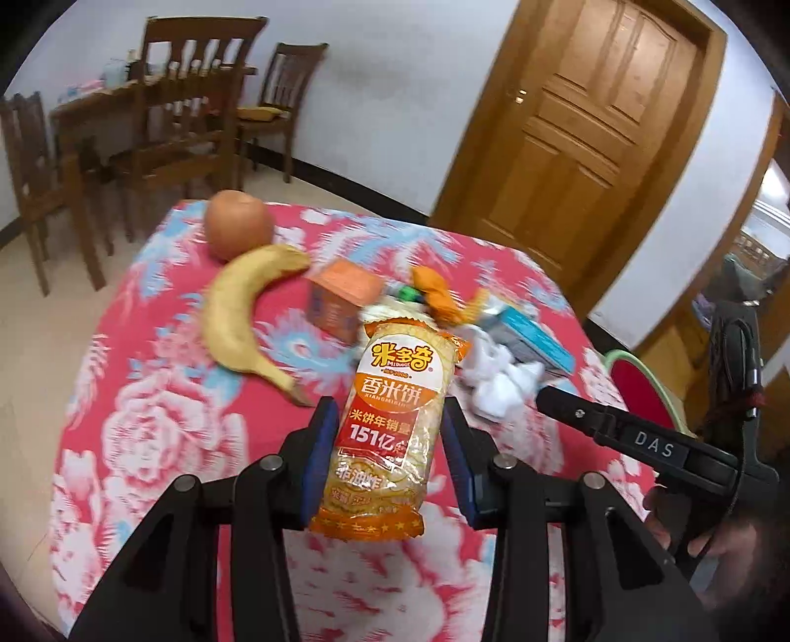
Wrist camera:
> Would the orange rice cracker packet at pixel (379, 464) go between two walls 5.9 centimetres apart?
yep
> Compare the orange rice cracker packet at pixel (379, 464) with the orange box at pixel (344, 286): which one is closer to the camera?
the orange rice cracker packet
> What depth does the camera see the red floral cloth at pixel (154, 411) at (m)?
about 0.152 metres
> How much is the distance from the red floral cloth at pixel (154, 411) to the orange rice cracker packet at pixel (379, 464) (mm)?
about 165 millimetres
